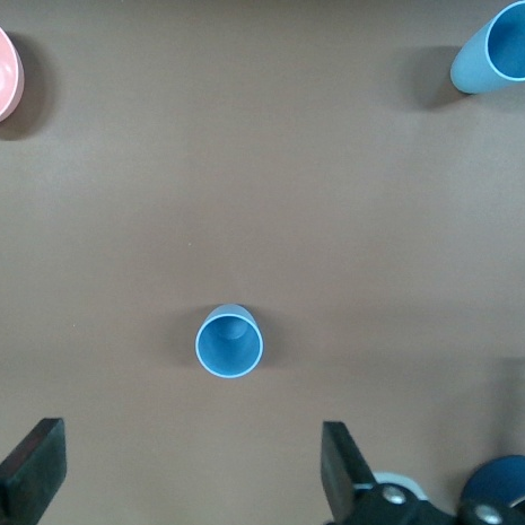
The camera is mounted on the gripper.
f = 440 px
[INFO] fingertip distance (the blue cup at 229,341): 43.7 centimeters
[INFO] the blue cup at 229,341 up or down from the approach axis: down
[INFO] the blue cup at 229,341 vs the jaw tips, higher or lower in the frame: higher
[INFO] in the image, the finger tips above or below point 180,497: above
